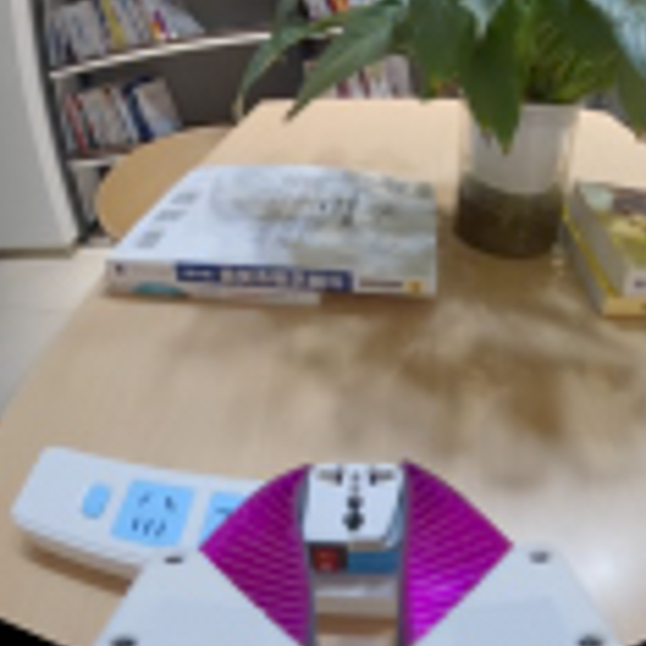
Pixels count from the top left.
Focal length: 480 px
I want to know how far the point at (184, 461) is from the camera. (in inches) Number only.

9.9

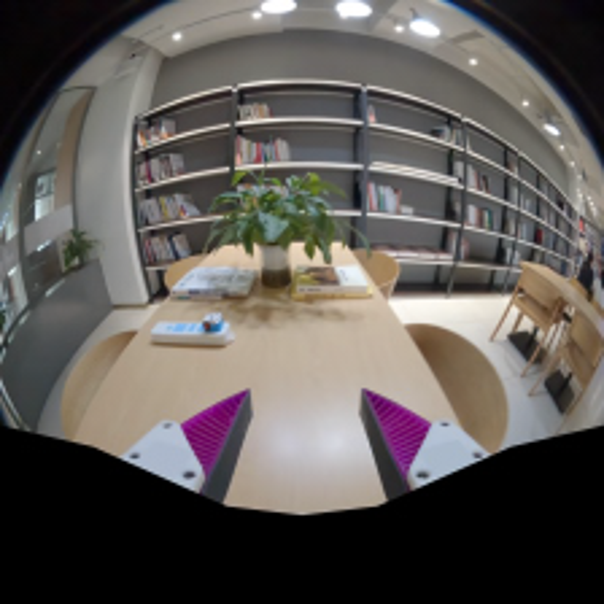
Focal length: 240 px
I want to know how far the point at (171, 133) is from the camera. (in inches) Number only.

62.3

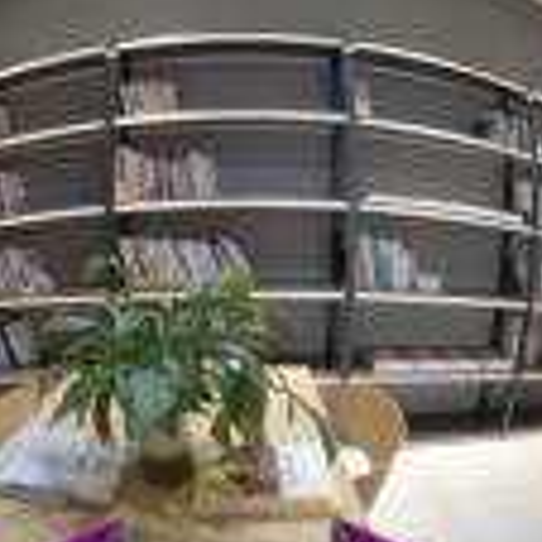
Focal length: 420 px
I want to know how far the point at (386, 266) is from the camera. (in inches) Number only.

81.7

